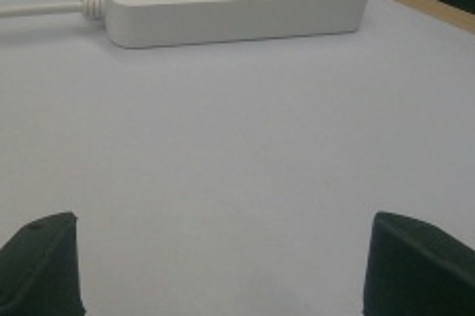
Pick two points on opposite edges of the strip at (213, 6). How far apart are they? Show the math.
True size ≈ 19.6 cm
Edges: (104, 6), (364, 6)
Apparent size = 364 - 104 = 260 px
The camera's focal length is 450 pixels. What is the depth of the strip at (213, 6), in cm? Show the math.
Depth = focal length · true size / apparent size = 450 · 19.6 / 260 = 33.9 cm
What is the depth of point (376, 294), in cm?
9.5
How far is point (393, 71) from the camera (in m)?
0.327
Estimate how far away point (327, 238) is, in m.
0.212
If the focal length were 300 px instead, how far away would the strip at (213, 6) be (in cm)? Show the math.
Depth = focal length · true size / apparent size = 300 · 19.6 / 260 = 22.6 cm
